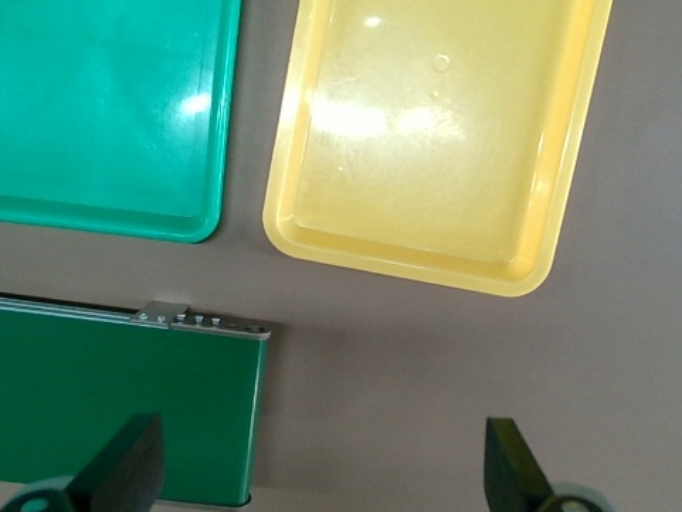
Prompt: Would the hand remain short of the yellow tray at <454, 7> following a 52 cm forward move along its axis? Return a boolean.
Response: False

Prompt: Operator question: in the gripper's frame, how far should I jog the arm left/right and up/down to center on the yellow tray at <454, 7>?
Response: It's 95 mm right and 220 mm up.

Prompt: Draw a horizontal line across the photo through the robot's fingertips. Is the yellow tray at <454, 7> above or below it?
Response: In the photo, the yellow tray at <454, 7> is above the robot's fingertips.

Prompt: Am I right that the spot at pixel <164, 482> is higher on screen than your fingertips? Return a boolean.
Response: False.

